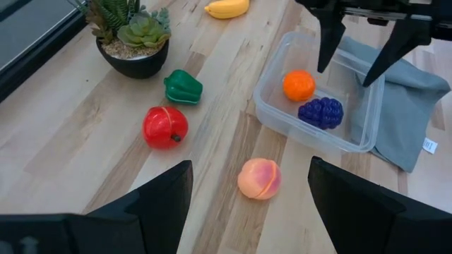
If a cover slid in from the right edge of the image, would the red fruit @ column 165, row 123 be hidden before or after the orange toy fruit @ column 259, row 176? After.
Scanning the image right to left, which of the red fruit @ column 165, row 123 or the orange toy fruit @ column 259, row 176 would the arm reach last? The red fruit.
Does a band rising from the image's bottom edge touch the orange toy fruit @ column 259, row 176 before it touches the red fruit @ column 165, row 123? Yes.
